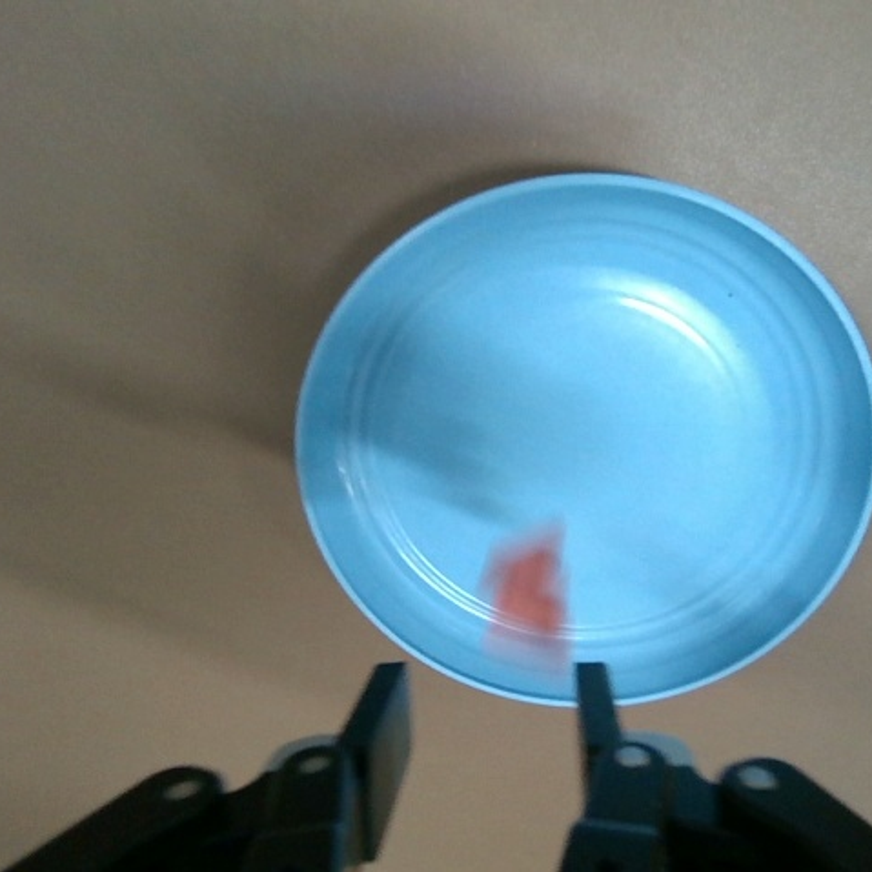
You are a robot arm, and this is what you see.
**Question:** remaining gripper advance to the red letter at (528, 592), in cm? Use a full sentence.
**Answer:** In the pointing direction, the distance still to close between the jaws and the red letter at (528, 592) is 11.3 cm.

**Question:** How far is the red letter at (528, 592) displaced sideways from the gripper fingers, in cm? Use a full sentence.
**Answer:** The TCP must translate sideways to align with the red letter at (528, 592), by 0.9 cm right.

